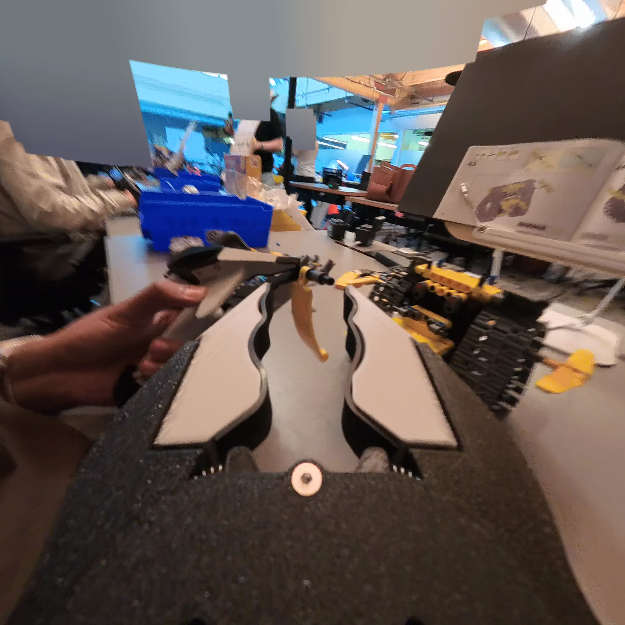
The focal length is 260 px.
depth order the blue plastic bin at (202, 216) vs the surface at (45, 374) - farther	The blue plastic bin at (202, 216)
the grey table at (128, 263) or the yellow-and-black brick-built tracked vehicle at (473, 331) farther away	The grey table
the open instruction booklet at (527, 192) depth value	37.3 cm
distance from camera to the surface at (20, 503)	15.0 cm
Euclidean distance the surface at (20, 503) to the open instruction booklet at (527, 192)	59.2 cm
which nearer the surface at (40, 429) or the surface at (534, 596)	The surface at (534, 596)
